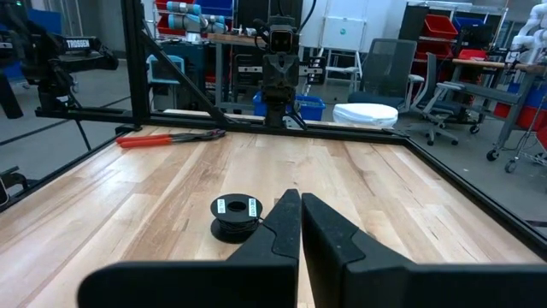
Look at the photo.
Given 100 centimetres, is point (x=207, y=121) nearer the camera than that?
yes
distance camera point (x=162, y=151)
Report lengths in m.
0.588 metres
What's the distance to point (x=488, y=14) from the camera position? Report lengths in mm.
4293 millimetres
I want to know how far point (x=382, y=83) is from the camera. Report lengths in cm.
290.5 centimetres
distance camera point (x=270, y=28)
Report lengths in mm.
562 millimetres
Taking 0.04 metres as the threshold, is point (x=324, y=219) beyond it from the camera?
yes
